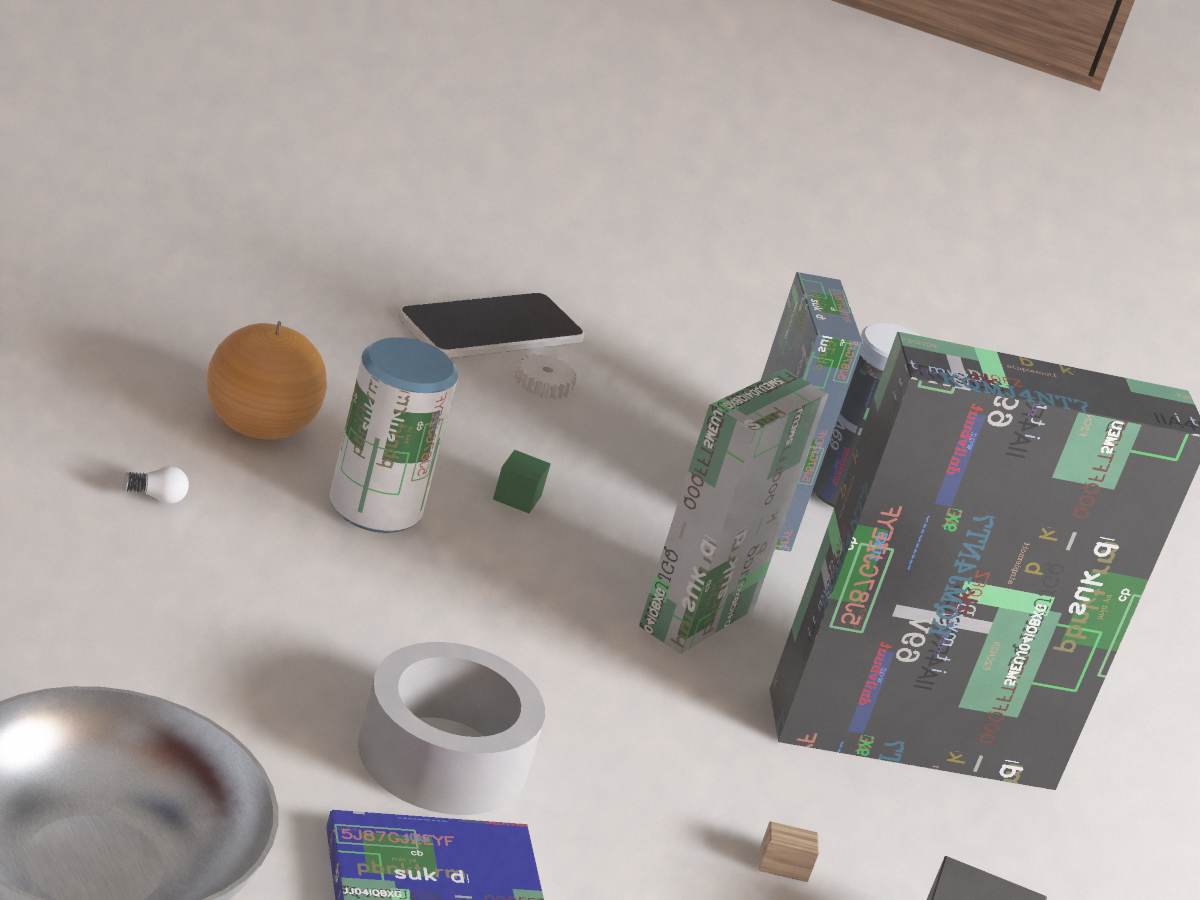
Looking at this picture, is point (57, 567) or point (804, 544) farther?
point (804, 544)

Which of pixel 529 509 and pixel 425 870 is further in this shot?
pixel 529 509

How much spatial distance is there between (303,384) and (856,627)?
432 millimetres

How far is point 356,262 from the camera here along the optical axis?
2067 millimetres

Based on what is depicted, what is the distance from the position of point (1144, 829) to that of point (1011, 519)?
255 millimetres

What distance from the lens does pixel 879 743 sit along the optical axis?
166.3 cm

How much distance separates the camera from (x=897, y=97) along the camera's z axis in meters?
2.667

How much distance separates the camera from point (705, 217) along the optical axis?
2.304 m

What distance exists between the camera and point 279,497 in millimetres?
1754

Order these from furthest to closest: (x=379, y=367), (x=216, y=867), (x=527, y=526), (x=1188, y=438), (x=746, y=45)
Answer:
(x=746, y=45) > (x=527, y=526) > (x=379, y=367) > (x=1188, y=438) > (x=216, y=867)

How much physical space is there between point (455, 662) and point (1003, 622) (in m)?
0.348

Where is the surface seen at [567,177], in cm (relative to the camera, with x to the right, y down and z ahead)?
(-2.9, -24.6, 230.2)

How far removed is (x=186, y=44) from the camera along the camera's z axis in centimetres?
233.8

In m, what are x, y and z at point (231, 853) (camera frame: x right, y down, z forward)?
(-0.204, 0.223, 1.411)

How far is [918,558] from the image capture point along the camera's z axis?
158.6cm

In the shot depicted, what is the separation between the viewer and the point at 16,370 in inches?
71.12

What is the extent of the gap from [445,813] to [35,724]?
0.247m
